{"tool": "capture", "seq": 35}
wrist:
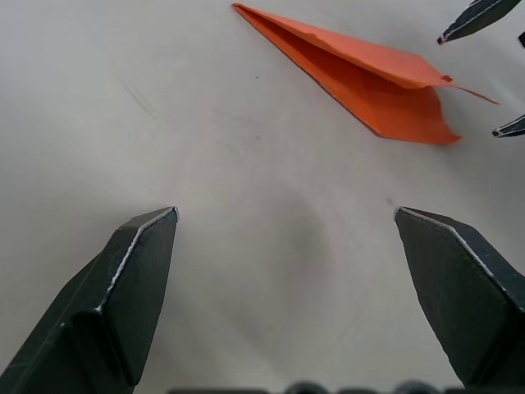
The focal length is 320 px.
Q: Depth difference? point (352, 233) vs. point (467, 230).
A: around 61 mm
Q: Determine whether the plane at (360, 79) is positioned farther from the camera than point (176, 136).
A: yes
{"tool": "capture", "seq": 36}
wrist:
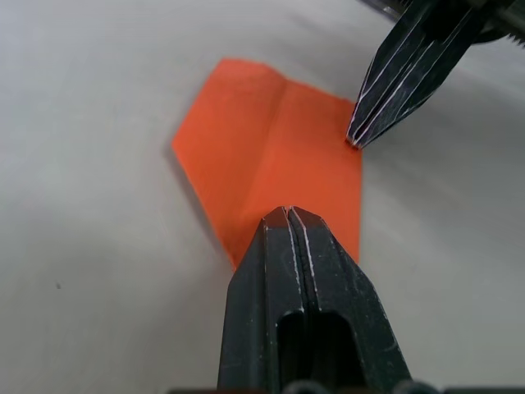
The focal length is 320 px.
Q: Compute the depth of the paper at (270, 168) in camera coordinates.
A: around 114 mm
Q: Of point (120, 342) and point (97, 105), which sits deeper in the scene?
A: point (97, 105)
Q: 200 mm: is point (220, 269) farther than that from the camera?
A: no
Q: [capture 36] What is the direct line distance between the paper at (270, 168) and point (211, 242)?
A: around 34 mm
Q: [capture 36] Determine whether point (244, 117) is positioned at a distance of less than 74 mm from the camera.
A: no
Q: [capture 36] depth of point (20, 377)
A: around 70 mm
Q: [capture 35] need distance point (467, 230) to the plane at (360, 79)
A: around 135 mm
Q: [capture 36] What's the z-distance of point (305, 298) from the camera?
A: around 60 mm
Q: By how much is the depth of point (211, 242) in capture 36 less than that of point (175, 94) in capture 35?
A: 27 mm
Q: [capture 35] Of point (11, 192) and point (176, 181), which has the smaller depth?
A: point (11, 192)
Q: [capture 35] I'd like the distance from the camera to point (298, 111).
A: around 153 mm
